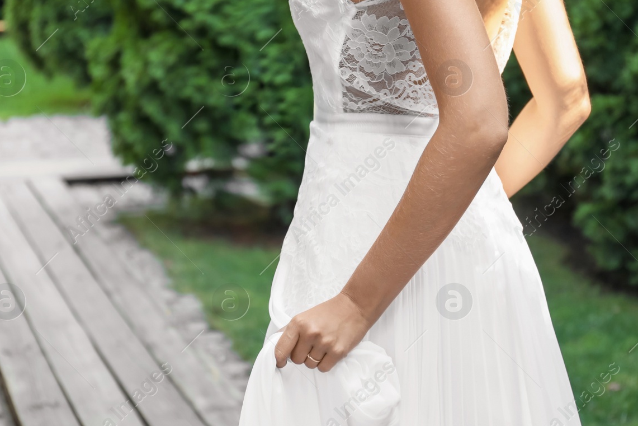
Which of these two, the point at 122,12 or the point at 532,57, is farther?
the point at 122,12

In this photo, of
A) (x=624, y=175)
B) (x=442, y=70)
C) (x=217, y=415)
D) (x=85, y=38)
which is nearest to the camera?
(x=442, y=70)

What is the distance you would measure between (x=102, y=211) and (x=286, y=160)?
165cm

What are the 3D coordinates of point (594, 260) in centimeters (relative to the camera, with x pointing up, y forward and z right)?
(-30, 553, 174)

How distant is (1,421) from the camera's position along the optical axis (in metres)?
3.83

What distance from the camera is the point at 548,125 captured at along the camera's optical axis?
6.16 feet

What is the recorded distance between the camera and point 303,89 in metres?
5.28

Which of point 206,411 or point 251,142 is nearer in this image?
point 206,411

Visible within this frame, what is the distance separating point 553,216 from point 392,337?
5093 millimetres

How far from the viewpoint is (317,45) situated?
1467mm

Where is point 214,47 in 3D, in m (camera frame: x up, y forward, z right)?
(1.04, 5.49, -0.65)

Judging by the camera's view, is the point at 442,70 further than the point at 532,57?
No

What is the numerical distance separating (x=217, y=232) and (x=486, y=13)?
15.4ft

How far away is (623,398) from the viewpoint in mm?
3787

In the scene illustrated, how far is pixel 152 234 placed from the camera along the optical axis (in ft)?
19.8

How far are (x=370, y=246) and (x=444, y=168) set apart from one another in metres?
0.29

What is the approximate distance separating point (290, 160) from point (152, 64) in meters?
1.05

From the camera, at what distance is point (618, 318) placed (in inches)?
182

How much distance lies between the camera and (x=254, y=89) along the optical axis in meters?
5.42

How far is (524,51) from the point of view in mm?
1819

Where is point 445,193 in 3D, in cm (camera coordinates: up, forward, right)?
(3, 125, 18)

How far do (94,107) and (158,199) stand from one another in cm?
93

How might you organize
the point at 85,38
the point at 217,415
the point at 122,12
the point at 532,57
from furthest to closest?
1. the point at 85,38
2. the point at 122,12
3. the point at 217,415
4. the point at 532,57
